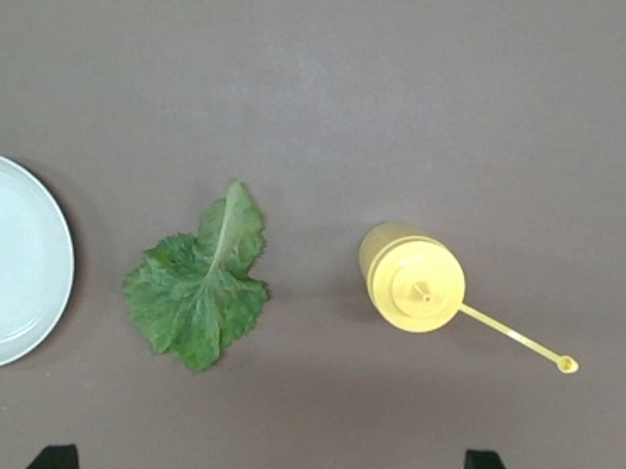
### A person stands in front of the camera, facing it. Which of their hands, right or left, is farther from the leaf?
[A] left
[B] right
A

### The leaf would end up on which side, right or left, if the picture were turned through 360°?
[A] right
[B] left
B

